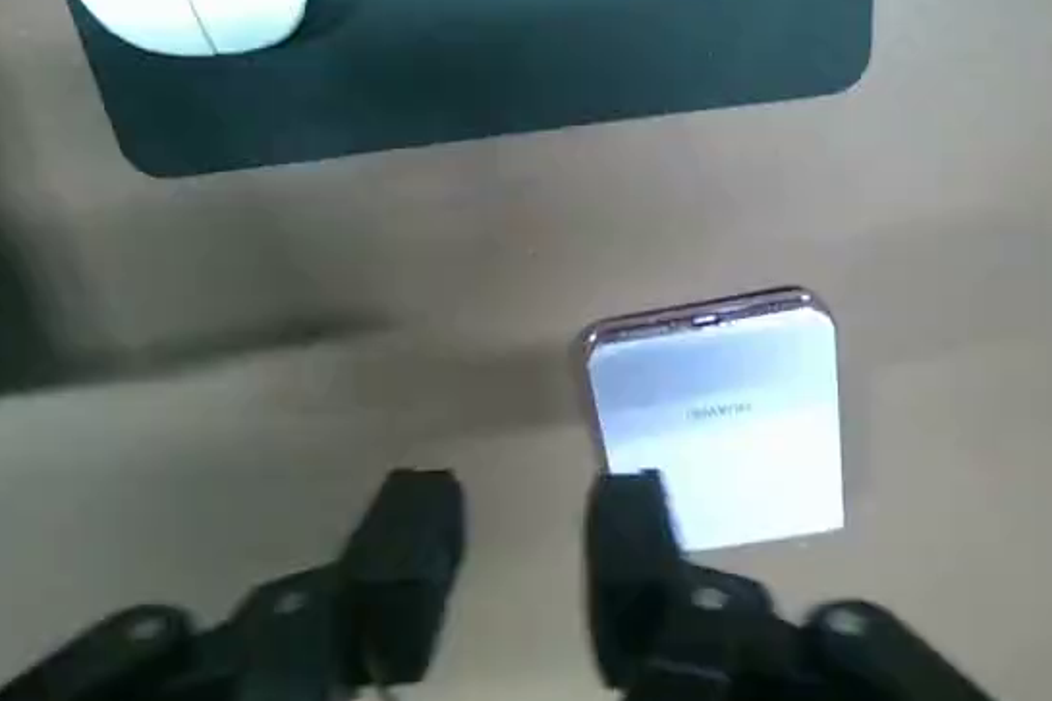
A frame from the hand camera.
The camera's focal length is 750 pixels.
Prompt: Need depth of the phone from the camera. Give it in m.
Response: 0.229

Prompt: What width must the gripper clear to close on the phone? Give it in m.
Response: 0.076

